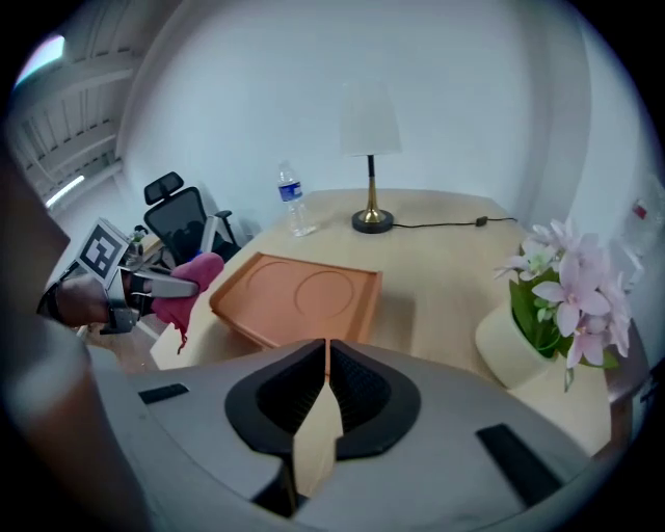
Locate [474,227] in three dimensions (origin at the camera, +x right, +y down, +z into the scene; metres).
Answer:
(0.458, -0.116, 0.390)

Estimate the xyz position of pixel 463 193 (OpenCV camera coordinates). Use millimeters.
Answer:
(666, -349, 606)

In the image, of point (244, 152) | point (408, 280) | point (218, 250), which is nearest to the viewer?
point (408, 280)

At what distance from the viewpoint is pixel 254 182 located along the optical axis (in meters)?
0.974

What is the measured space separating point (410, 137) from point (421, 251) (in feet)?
1.996

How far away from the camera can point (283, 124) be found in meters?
0.680

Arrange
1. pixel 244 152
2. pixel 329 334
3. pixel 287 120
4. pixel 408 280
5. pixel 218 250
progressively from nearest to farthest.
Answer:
pixel 329 334
pixel 408 280
pixel 287 120
pixel 244 152
pixel 218 250

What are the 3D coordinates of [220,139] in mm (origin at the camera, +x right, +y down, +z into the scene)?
(-790, -892, 813)

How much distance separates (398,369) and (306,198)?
83.8 cm

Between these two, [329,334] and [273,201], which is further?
[273,201]

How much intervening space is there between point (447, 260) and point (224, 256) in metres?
1.333

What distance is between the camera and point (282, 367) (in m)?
0.070

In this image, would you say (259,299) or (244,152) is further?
(244,152)

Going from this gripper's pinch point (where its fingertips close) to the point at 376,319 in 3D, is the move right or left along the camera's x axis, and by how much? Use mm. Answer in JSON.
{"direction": "right", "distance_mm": 82}

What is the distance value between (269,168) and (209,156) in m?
0.629

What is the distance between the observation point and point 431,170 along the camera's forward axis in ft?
2.017

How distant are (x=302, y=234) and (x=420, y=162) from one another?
659 mm

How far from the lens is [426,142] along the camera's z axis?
1.796 feet

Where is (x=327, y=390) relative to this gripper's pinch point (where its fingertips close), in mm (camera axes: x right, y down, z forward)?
(3, 113, 66)

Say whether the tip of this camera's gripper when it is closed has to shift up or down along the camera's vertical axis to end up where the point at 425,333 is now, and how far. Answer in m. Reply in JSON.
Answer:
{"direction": "down", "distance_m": 0.054}

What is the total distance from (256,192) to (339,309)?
115.5 cm

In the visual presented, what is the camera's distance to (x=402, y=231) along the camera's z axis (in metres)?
0.424

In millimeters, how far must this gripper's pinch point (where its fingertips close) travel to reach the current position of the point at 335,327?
69

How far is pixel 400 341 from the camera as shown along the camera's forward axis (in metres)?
0.208

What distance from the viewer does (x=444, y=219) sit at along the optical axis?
0.442 meters

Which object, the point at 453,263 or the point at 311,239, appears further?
the point at 311,239

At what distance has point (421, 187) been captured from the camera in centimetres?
68.1
